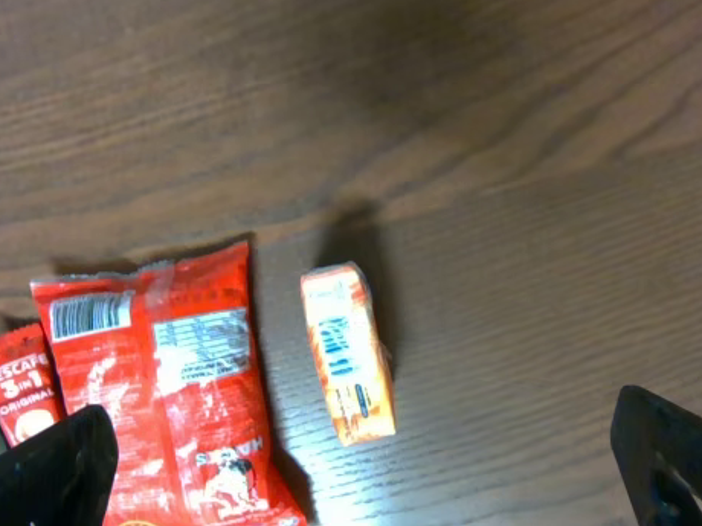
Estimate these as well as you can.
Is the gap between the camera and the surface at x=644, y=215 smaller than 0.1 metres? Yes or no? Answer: No
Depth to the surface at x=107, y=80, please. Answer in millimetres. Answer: 262 millimetres
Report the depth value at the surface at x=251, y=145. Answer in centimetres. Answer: 26.0 centimetres
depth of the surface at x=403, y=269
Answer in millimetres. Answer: 259 millimetres
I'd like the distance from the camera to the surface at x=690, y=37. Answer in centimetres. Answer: 25.3 centimetres
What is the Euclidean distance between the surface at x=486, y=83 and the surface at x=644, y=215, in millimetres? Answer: 107 millimetres
